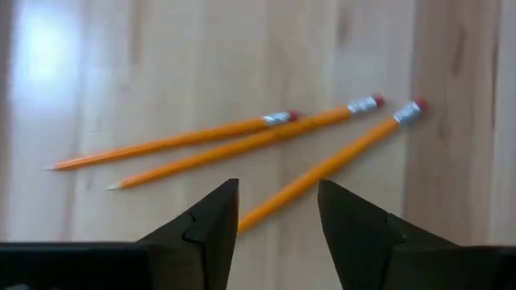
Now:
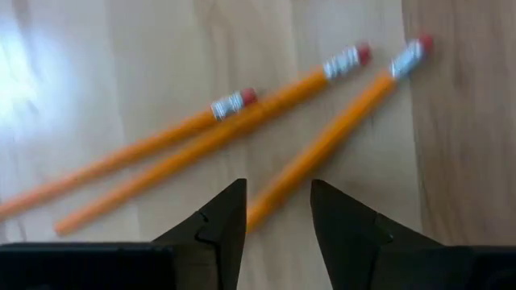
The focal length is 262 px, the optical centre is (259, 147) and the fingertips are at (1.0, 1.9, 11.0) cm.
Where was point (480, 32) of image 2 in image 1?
[460, 105]
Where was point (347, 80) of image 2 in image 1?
[363, 119]
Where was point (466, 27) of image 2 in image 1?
[451, 100]
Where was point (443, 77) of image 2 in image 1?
[431, 130]
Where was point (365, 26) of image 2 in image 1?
[382, 83]
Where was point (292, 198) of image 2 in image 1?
[308, 193]
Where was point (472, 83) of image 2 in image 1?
[450, 138]
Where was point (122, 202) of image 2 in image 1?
[175, 174]
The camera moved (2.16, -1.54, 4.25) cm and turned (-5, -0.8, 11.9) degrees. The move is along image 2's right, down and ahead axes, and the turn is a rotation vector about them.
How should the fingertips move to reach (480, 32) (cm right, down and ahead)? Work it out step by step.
In image 1: (460, 105)
Lens distortion: small
With the camera's turn undone = (460, 105) rotated by (5, 0.8, -11.9) degrees = (455, 38)
Shift in x = 455 - 480 = -25 px
Pixels from centre = 455 - 259 = 196 px
Depth = (focal length * move right - pixels from centre * move ahead) / shift = (262 * 2.16 - 196 * 4.25) / (-25) = (565.92 - 833) / (-25) = -267.08 / (-25) = 10.7 cm
Right of the camera ≈ 9.2 cm
Down from the camera ≈ -4.8 cm
From the fingertips = (right, down, depth) - fingertips = (9.2, -4.8, 10.7) - (1.0, 1.9, 11.0) = (8.2, -6.7, -0.3) cm
Is that point where the fingertips would close? no
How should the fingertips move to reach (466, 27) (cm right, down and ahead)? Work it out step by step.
In image 1: (451, 100)
Lens distortion: small
With the camera's turn undone = (451, 100) rotated by (5, 0.8, -11.9) degrees = (445, 35)
Shift in x = 445 - 466 = -21 px
Pixels from centre = 445 - 259 = 186 px
Depth = (focal length * move right - pixels from centre * move ahead) / shift = (262 * 2.16 - 186 * 4.25) / (-21) = (565.92 - 790.5) / (-21) = -224.58 / (-21) = 10.7 cm
Right of the camera ≈ 8.6 cm
Down from the camera ≈ -5.0 cm
From the fingertips = (right, down, depth) - fingertips = (8.6, -5.0, 10.7) - (1.0, 1.9, 11.0) = (7.6, -6.9, -0.3) cm
Is that point where the fingertips would close? no
